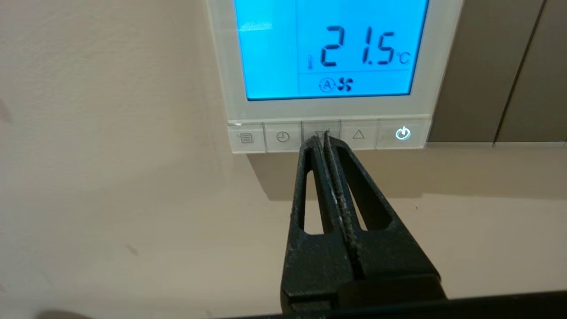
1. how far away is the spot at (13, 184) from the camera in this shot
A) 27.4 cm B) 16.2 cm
B
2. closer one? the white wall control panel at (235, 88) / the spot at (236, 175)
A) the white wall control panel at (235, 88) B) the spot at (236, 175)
A
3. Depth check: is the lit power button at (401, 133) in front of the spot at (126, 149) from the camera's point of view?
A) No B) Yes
B
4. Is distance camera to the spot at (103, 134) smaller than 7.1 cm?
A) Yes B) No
B
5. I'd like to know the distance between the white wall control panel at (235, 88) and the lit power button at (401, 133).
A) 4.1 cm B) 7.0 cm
B
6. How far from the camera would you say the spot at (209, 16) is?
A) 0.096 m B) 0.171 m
A
